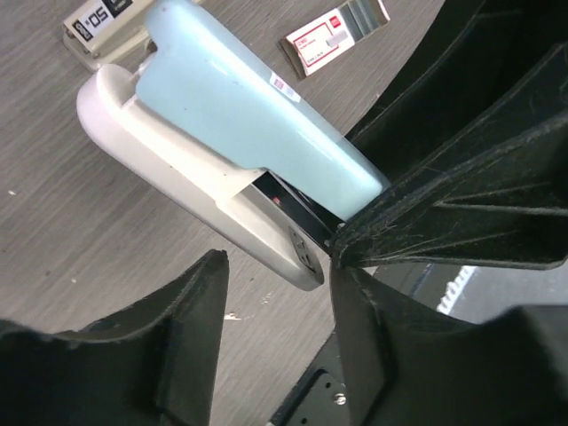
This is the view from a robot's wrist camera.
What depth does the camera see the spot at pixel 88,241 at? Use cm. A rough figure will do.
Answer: It's about 26 cm away.
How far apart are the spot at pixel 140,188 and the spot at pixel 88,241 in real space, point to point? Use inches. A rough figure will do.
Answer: It comes to 2 in.
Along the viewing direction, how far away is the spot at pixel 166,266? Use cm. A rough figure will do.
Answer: I'd say 28 cm.
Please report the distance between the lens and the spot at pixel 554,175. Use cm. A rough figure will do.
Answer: About 11 cm.
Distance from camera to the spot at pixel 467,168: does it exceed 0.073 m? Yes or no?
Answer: yes
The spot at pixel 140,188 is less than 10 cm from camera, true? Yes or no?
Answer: no
